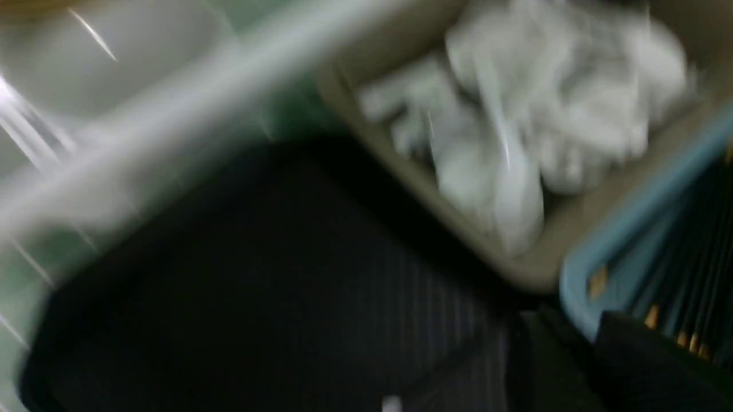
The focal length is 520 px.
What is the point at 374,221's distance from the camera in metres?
0.395

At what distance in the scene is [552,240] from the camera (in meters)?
0.337

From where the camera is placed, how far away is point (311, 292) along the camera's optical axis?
1.251ft

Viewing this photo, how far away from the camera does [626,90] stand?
38.7 centimetres

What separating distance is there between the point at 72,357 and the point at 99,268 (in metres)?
0.062

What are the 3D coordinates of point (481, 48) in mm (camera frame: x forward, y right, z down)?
(386, 77, -124)

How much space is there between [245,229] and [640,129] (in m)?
0.295

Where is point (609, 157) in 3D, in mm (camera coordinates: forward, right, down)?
(368, 163, -41)

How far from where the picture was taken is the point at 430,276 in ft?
1.275

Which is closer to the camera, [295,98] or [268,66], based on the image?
[268,66]

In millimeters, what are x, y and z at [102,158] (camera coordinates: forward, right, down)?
(302, -159, -33)

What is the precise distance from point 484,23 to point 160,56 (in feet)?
0.763

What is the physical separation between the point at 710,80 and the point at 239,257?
14.67 inches

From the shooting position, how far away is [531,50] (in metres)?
0.395

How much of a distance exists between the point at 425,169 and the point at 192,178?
0.173 metres

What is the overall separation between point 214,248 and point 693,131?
1.124 ft

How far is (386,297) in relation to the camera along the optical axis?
15.11 inches

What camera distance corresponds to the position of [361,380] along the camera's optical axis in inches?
14.54

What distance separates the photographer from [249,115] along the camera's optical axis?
15.82 inches
